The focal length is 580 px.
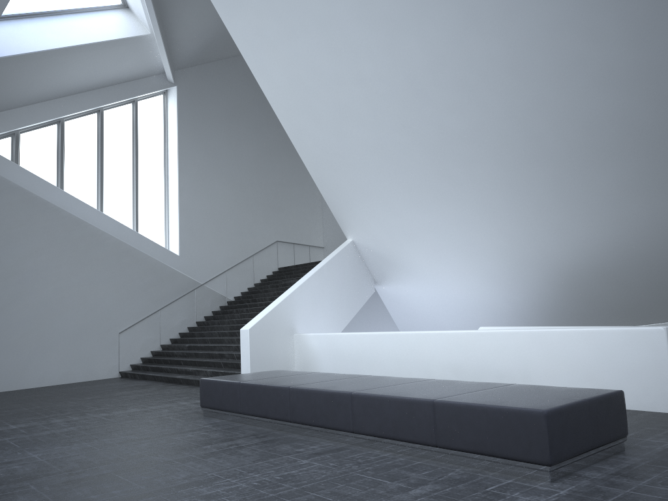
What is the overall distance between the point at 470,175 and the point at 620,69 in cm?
400

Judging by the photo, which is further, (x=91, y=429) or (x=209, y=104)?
(x=209, y=104)

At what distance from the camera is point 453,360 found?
9.96 meters

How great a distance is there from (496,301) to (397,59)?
23.9 ft

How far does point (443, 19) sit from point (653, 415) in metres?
6.26

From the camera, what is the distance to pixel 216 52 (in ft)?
69.0

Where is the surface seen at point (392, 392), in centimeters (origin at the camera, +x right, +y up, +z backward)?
(63, -152, -620)

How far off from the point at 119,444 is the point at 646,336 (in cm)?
682

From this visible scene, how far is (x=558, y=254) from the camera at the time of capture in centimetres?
1174

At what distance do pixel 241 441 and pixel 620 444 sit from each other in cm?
404

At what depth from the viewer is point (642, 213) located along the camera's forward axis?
950 cm

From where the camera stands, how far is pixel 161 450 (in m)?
6.50

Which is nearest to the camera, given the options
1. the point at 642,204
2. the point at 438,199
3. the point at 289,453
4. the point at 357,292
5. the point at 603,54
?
the point at 289,453

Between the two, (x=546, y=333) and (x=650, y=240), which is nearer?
(x=546, y=333)

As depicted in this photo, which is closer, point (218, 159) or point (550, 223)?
point (550, 223)

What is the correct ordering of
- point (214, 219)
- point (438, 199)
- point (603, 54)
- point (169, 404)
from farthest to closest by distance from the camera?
point (214, 219), point (438, 199), point (169, 404), point (603, 54)

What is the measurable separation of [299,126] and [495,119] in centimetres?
544

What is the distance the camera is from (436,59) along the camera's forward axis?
9537mm

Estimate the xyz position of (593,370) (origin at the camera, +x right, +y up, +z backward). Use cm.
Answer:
(364, -168, -812)

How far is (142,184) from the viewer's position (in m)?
18.9

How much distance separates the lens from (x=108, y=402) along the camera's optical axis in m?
11.1

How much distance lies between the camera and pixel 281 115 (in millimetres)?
13976

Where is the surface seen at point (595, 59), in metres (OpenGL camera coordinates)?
(3.53, 2.59, -7.82)
